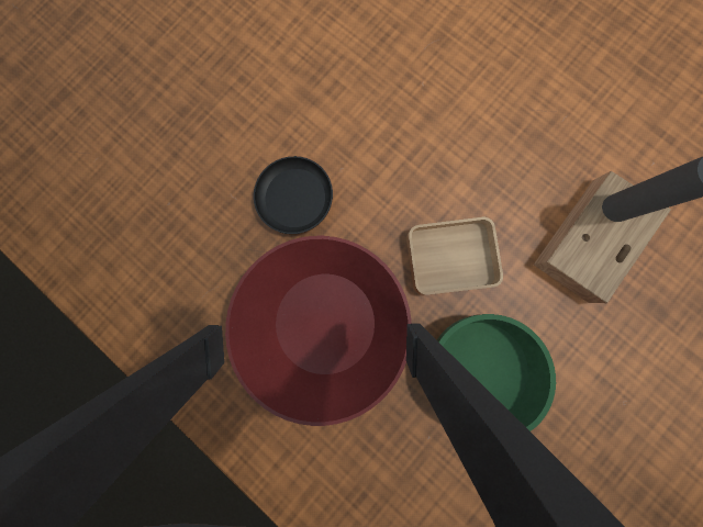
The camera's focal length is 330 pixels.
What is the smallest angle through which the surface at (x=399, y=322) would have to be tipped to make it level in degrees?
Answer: 64 degrees
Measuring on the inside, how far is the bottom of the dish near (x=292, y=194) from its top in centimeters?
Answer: 0.8 centimetres
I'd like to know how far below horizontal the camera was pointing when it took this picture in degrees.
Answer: 83 degrees
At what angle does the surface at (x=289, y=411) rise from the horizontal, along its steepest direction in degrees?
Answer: 65 degrees
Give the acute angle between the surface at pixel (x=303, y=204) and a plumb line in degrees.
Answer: 90 degrees
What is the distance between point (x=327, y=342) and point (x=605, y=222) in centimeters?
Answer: 21.9 centimetres
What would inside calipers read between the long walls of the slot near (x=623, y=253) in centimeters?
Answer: 0.6 centimetres
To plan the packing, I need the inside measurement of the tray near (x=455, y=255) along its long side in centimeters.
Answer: 6.0 centimetres
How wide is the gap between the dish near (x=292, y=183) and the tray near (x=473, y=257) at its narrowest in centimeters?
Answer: 6.4 centimetres
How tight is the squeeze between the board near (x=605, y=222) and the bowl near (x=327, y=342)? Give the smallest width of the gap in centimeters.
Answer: 11.1 centimetres
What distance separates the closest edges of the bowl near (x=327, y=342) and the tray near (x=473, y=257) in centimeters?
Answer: 2.7 centimetres
